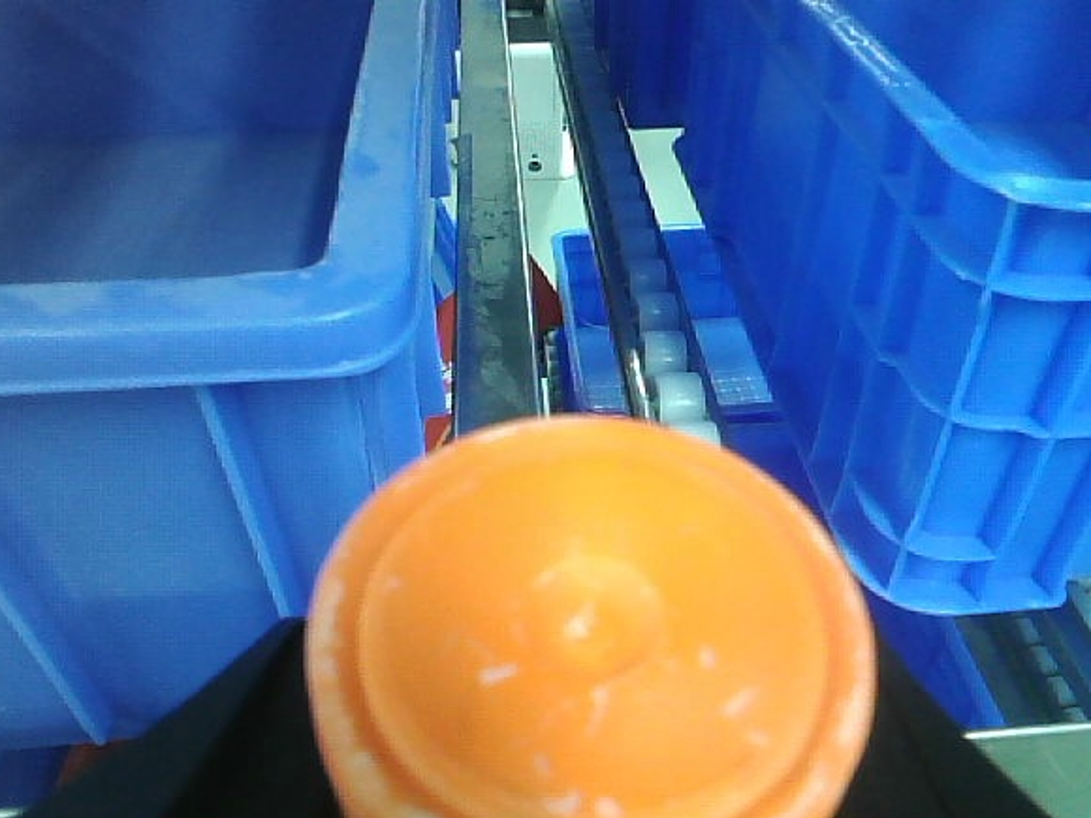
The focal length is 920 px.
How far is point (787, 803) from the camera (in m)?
0.07
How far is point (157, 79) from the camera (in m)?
0.59
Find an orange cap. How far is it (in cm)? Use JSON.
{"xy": [591, 647], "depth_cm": 7.6}
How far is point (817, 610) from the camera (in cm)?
8.0
